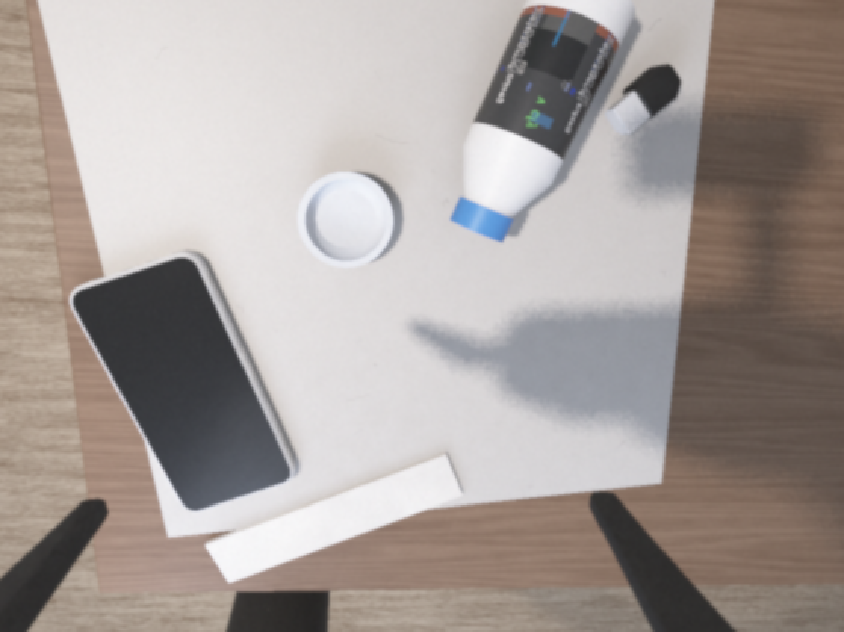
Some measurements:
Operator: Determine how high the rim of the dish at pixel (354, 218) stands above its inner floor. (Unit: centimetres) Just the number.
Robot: 1.0
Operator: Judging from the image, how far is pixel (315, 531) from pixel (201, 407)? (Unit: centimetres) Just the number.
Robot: 11.5
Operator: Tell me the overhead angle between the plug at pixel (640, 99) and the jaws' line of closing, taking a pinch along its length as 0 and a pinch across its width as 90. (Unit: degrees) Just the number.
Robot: 40
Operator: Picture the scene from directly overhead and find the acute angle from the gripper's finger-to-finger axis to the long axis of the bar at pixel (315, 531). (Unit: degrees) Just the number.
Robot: 20
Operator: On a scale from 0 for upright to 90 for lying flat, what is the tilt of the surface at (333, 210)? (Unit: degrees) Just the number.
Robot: 90
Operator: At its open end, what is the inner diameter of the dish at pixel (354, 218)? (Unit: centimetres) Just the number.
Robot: 4.3
